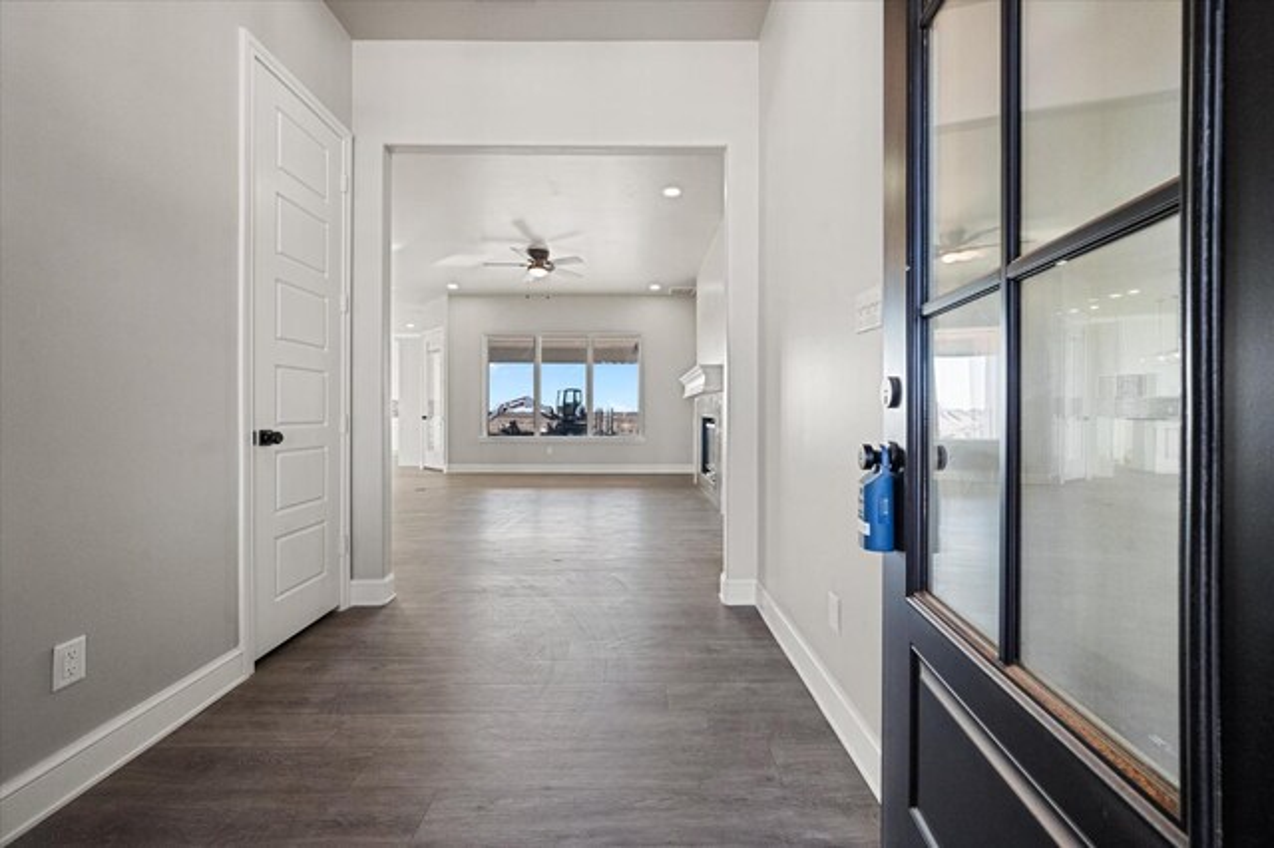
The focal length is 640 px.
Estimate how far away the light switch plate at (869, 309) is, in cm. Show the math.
Endpoints: (868, 287), (868, 331)
True size ≈ 12.2 cm
Apparent size = 331 - 287 = 44 px
Depth = focal length * true size / apparent size = 640 * 12.2 / 44 = 177.5 cm
